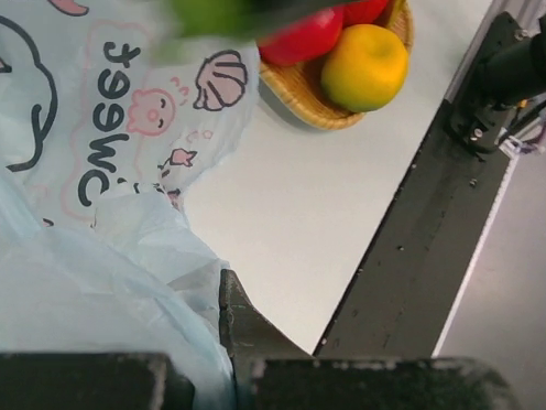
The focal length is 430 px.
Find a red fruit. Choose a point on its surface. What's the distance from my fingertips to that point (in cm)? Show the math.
Where the fingertips would meet: pixel (217, 281), depth ≈ 14.9 cm
Red fruit: pixel (310, 39), depth ≈ 33.4 cm
Forward = object depth - fingertip depth = 33.4 - 14.9 = 18.5 cm
Right of the fingertips ≈ 7.1 cm
Down from the fingertips ≈ -16.7 cm
Total distance = sqrt(forward^2 + right^2 + down^2) = sqrt(18.5^2 + 7.1^2 + (-16.7)^2) = 25.9 cm
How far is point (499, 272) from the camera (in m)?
0.486
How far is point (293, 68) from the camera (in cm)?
38.9
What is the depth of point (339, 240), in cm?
40.8
